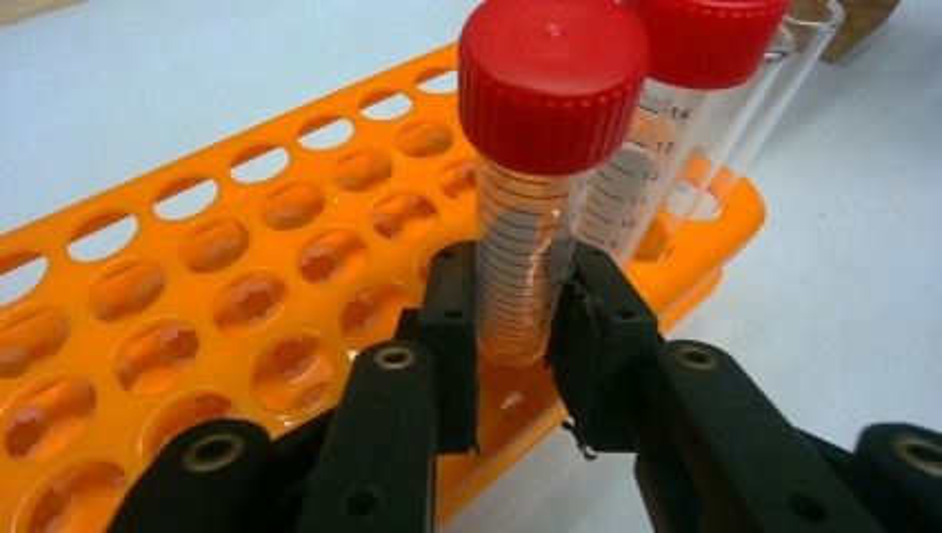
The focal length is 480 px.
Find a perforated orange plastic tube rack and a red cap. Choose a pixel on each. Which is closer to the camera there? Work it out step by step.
Perforated orange plastic tube rack: pixel (201, 309), depth: about 11.5 cm
Red cap: pixel (552, 54), depth: about 4.4 cm
Comparison: 4.4 < 11.5
Closer to the camera: red cap
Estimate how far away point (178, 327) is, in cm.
11.5
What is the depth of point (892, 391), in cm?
15.5
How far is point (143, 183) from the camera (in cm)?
13.9
